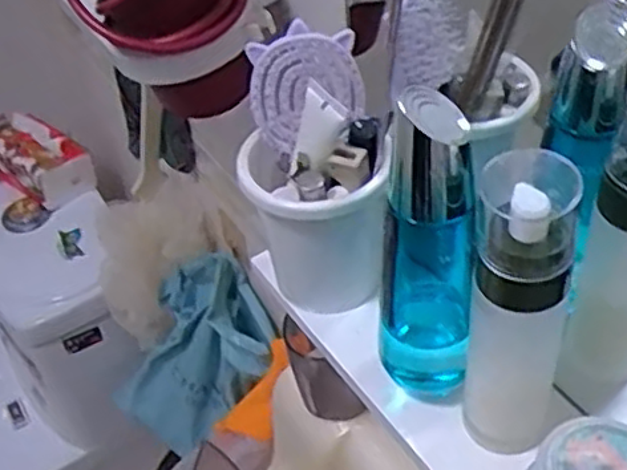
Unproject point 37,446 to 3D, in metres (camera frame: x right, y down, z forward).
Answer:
(-0.468, 0.360, 1.417)

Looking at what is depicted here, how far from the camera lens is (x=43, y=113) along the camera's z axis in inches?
53.39

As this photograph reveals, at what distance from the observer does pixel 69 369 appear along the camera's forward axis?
1148 mm

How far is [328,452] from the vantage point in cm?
62.7

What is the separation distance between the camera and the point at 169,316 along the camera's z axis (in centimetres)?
96.9

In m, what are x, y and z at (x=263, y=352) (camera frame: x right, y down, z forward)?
(-0.052, 0.123, 0.866)

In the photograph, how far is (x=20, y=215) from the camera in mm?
1177

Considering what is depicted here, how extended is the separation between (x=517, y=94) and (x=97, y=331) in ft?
2.53

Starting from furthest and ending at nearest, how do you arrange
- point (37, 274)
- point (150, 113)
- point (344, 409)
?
point (37, 274) → point (150, 113) → point (344, 409)

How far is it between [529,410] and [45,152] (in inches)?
36.64

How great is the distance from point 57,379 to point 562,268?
96.6cm

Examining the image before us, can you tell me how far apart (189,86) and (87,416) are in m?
0.83

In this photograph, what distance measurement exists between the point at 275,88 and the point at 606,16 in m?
0.18

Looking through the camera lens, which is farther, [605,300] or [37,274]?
[37,274]

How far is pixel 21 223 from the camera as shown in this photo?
46.07 inches

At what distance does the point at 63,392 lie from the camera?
3.885 ft

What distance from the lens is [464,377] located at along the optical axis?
43.1cm

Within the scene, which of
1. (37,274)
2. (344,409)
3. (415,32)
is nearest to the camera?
(415,32)

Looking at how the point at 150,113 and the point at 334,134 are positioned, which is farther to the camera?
the point at 150,113

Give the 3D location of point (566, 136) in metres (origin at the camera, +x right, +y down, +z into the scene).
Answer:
(0.127, -0.050, 0.407)

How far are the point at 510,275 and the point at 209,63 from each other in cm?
24.9

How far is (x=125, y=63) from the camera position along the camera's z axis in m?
0.51
